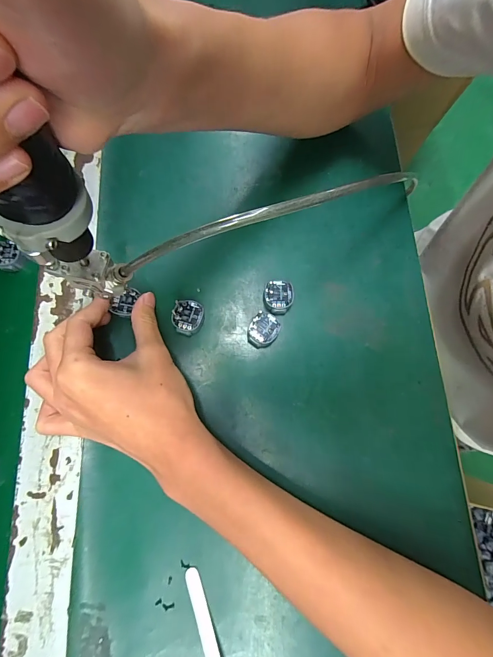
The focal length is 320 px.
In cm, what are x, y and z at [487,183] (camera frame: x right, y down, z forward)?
(19.4, -11.8, 25.8)

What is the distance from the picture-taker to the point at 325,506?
0.814 feet

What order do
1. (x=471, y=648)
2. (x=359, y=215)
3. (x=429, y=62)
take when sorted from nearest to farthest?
(x=471, y=648)
(x=429, y=62)
(x=359, y=215)

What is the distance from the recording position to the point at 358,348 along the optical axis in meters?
0.275

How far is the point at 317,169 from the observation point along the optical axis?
0.309 m

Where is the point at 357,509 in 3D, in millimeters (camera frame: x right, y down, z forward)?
(83, 135, 249)

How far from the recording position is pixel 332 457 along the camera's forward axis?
255 millimetres

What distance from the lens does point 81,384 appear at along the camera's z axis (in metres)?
0.198

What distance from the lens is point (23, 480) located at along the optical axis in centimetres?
24.3

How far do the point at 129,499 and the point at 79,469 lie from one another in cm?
4.6

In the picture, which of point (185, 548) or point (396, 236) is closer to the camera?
point (185, 548)

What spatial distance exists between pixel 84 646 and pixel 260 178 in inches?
15.26

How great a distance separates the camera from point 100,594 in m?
0.226

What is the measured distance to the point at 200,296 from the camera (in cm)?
27.6

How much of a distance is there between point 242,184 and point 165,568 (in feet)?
1.065

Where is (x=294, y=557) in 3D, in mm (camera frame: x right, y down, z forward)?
(27, 131, 190)

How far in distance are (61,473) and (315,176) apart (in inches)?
13.41

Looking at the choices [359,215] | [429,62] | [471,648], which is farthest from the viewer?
[359,215]

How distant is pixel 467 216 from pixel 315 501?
27.9 centimetres

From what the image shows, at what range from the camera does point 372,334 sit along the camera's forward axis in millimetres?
276

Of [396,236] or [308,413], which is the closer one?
[308,413]

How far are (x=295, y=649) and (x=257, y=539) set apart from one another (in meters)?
0.107

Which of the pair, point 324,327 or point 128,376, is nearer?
point 128,376
